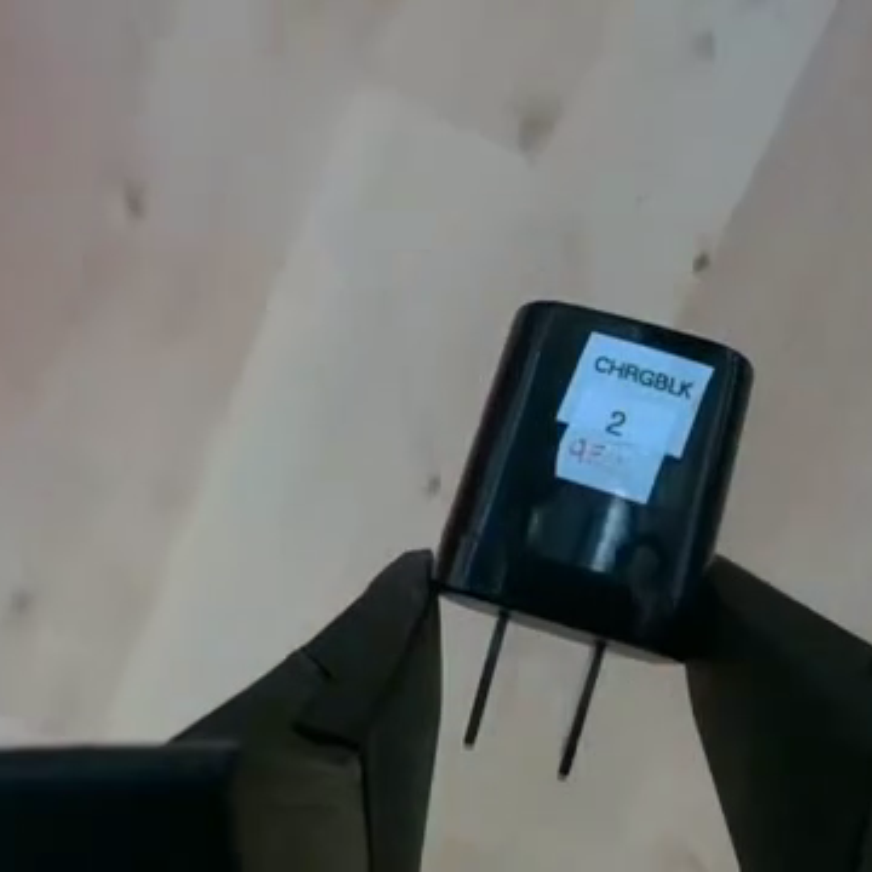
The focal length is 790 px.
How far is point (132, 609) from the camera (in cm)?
20.8
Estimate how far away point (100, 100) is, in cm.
18.3
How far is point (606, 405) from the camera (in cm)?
9.3
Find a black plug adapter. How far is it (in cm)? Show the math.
Pixel: (580, 536)
Edges: (453, 508), (700, 576)
Apparent size = sqrt((700 - 453)^2 + (576 - 508)^2) = 256 px
True size: about 3.0 cm
Depth = focal length * true size / apparent size = 790 * 3.0 / 256 = 9.3 cm
